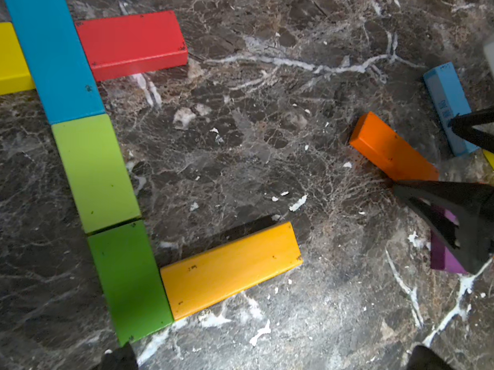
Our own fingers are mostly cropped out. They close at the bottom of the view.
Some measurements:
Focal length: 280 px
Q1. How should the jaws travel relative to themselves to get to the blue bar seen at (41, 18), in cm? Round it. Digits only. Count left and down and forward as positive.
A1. [13, -10, 12]

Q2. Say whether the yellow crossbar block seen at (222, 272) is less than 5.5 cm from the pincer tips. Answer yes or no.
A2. No.

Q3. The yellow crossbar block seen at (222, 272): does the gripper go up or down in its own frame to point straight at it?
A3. down

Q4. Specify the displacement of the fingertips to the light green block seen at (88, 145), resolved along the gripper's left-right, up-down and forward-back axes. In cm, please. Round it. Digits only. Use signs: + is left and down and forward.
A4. [10, -4, 9]

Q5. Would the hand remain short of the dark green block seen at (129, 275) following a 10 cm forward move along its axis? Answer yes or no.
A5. No.

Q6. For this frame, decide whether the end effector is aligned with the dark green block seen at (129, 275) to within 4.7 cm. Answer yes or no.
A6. No.

